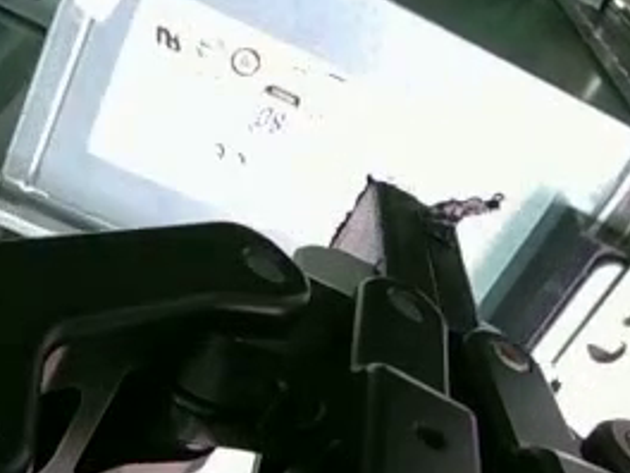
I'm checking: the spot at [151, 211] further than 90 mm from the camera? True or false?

True.

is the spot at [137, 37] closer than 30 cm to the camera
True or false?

True.

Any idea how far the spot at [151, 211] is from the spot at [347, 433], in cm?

14.0 cm.

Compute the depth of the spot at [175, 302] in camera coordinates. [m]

0.101 m.

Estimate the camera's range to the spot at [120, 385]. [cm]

10.4 cm.

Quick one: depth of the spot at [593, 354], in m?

0.221 m.

